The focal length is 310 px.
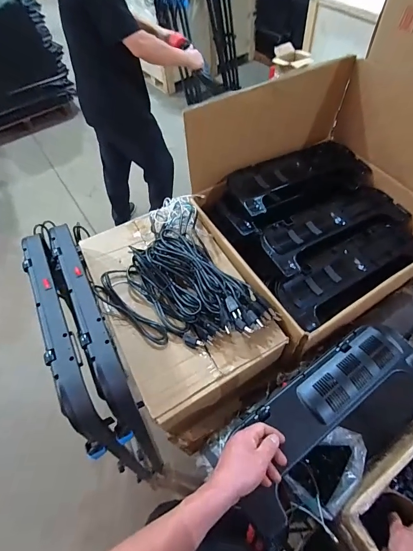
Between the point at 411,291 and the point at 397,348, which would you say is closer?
the point at 397,348

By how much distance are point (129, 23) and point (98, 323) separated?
4.341ft

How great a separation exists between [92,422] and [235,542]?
15.87 inches

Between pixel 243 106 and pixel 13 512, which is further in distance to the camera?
pixel 13 512

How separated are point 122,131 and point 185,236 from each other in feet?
3.721

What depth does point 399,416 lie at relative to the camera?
1133mm

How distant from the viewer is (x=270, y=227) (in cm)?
89.3

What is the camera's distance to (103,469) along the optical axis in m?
1.348

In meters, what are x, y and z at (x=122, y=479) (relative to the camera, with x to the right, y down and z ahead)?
(-0.339, 0.830, 1.291)

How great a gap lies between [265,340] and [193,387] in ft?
0.619

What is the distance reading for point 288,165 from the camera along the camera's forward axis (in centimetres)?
92.7

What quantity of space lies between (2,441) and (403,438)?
5.871 ft

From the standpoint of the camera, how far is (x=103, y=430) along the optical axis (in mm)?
633

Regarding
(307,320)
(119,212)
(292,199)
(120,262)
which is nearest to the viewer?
(307,320)

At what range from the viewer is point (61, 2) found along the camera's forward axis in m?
1.175

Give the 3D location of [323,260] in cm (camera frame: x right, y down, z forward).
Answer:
(33.4, -4.3, 86.2)

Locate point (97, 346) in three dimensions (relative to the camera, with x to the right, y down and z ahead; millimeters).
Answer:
(-195, 126, 561)

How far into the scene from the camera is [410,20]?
27.61 inches

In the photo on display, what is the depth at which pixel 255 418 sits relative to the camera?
2.033 feet

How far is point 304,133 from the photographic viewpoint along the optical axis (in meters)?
0.981

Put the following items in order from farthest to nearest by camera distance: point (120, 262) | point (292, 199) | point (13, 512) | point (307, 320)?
1. point (13, 512)
2. point (292, 199)
3. point (120, 262)
4. point (307, 320)

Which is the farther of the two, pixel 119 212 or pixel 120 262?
pixel 119 212

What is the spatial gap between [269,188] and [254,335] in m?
0.437
